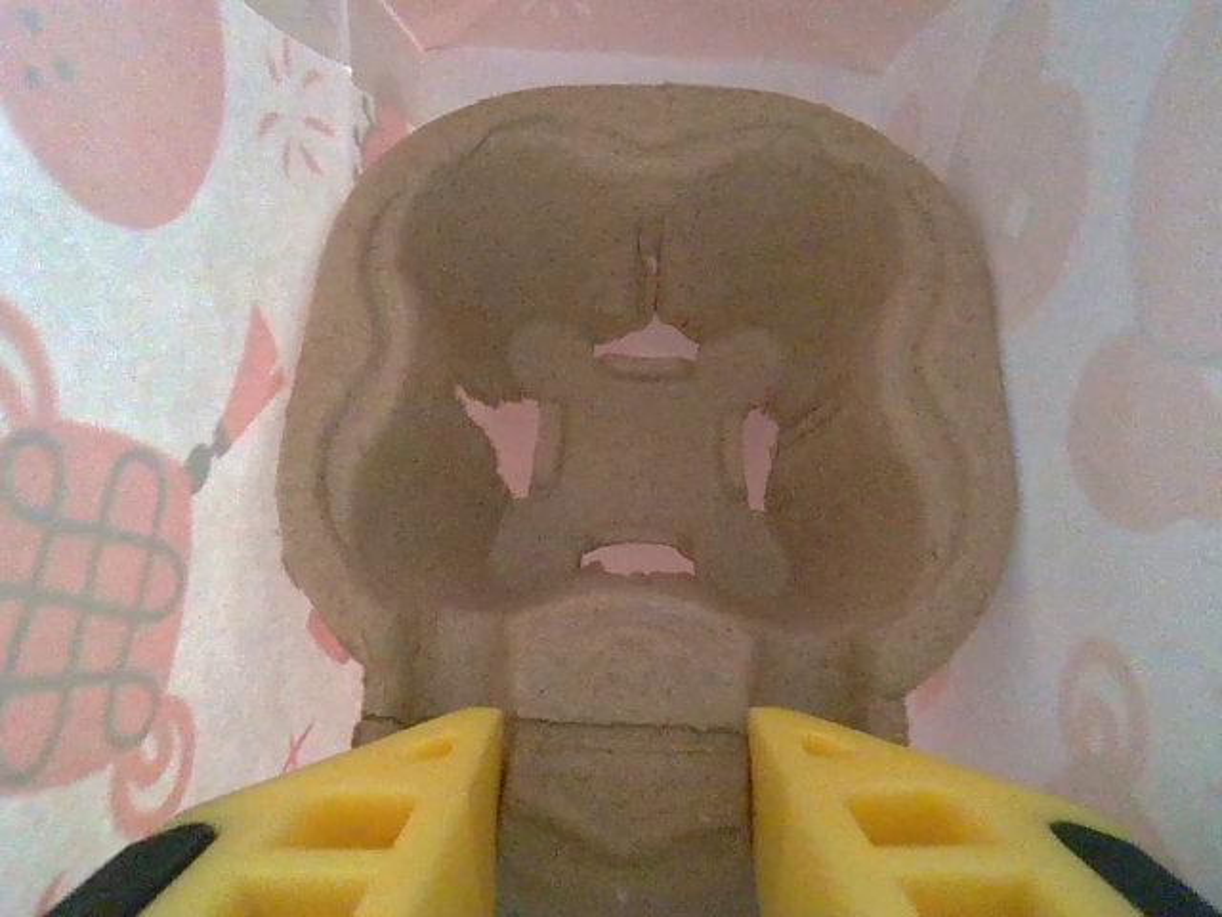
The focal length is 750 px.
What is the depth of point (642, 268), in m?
0.13
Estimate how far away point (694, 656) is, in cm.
9.2
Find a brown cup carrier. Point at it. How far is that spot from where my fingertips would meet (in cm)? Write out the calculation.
Where the fingertips would meet: at (624, 744), depth ≈ 9.3 cm
Brown cup carrier: at (541, 224), depth ≈ 12.0 cm
Forward = object depth - fingertip depth = 12.0 - 9.3 = 2.7 cm
Right of the fingertips ≈ -1.3 cm
Down from the fingertips ≈ -7.4 cm
Total distance = sqrt(forward^2 + right^2 + down^2) = sqrt(2.7^2 + (-1.3)^2 + (-7.4)^2) = 8.0 cm
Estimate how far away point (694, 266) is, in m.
0.13
